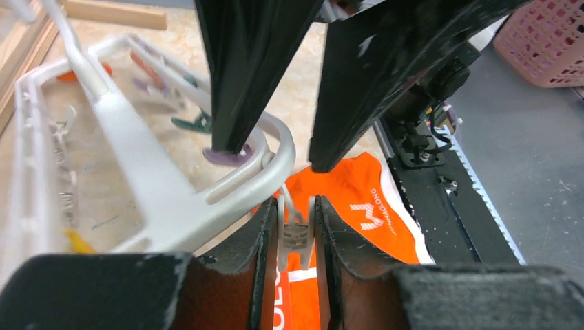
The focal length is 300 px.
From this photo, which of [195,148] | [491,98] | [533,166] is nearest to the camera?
[195,148]

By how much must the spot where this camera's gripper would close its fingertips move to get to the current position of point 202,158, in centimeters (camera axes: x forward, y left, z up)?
(19.8, 11.0, 2.7)

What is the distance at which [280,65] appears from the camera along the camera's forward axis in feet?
0.312

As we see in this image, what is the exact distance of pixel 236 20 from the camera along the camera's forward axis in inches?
3.93

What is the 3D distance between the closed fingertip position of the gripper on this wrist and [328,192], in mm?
203

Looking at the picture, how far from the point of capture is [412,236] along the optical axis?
0.334 m

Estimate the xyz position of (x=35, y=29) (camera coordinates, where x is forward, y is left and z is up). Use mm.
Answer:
(357, 317, 165)

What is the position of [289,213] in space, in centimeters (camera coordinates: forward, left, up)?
(13.8, 0.3, -2.2)

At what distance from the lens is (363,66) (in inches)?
4.89

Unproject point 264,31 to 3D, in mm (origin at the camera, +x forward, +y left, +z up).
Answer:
(87, 9, 39)

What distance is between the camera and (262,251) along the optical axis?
90mm

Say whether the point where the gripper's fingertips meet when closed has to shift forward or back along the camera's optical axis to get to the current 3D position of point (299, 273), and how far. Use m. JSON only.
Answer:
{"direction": "forward", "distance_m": 0.137}

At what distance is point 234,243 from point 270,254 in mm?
27

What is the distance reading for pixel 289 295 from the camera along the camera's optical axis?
0.904ft

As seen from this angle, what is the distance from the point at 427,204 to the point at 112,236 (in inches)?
13.97

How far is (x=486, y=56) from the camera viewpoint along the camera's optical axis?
2.032 feet

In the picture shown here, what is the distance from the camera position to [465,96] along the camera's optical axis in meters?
0.526

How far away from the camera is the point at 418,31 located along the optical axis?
0.109 meters

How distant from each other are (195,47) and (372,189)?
33.2cm

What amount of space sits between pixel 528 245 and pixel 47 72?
622 mm

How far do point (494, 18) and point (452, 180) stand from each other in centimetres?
33.4

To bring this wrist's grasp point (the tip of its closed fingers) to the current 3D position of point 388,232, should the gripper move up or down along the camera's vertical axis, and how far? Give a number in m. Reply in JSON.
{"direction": "down", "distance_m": 0.055}

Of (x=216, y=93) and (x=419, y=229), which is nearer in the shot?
(x=216, y=93)

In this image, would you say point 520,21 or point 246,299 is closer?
point 246,299

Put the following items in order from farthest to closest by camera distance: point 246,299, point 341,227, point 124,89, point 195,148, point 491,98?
point 491,98, point 124,89, point 195,148, point 341,227, point 246,299

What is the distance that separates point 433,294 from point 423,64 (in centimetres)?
10.6

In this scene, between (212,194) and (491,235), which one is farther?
(491,235)
